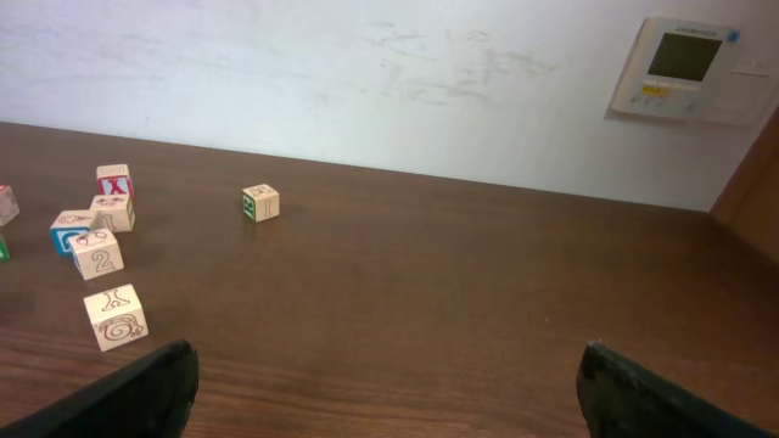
Which side of centre would the pale block located at (x=261, y=196) appear on in a copy of this photo wrongly mirrored left-to-right twice, right or left?
A) left B) right
Answer: A)
The arm nudges the pale block located at (x=261, y=196) directly toward the lettered cube located at (x=115, y=310). In which image direction does the pale block located at (x=261, y=196) move, left or right?
A) left B) right
Answer: A)
Would the lettered cube located at (x=115, y=310) mostly fit inside a crop of the image's right half?
A) no B) yes
Answer: A)
First claim: the pale block located at (x=261, y=196) is nearer the camera than the lettered cube located at (x=115, y=310). Second claim: the lettered cube located at (x=115, y=310) is nearer the camera than the pale block located at (x=261, y=196). Which is true, the second claim or the first claim?
A) the second claim B) the first claim
Answer: A)
